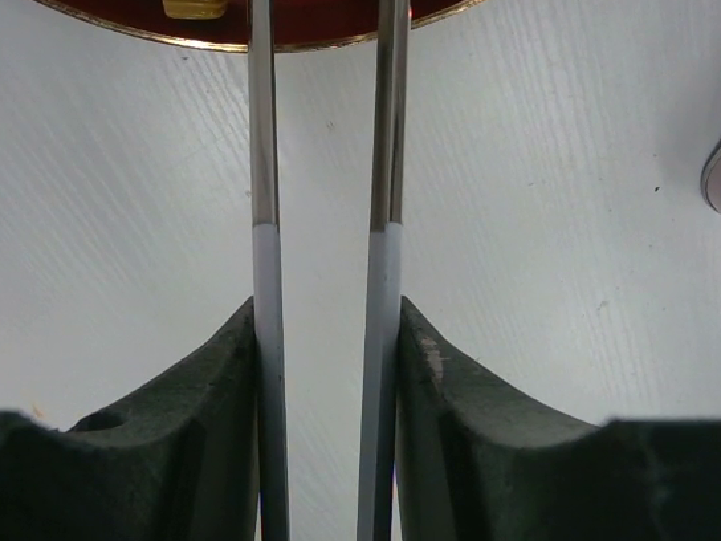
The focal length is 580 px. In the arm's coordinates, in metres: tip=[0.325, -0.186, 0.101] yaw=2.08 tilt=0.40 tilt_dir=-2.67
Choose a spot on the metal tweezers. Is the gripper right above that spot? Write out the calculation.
Metal tweezers: at (379, 308)
Going straight down, the gripper lands at: (326, 173)
Error right in the picture ~ 0.009 m
Error up in the picture ~ 0.019 m (measured in the arm's xy plane; from this camera angle, the point appears below the landing spot)
Picture right, in the arm's axes = (cos(yaw), sin(yaw)) = (cos(2.08), sin(2.08)) = (-0.487, 0.873)
Picture up, in the arm's axes = (-sin(yaw), cos(yaw)) = (-0.873, -0.487)
Move = error right * picture right + error up * picture up = 0.009 * (-0.487, 0.873) + 0.019 * (-0.873, -0.487) = (-0.021, -0.001) m
Goal = tip + move = (0.325, -0.186) + (-0.021, -0.001) = (0.304, -0.187) m
Distance to move = sqrt((-0.021)**2 + (-0.001)**2) = 0.021 m
Lined up (within 0.02 m)? 0.021 >= 0.02, so no
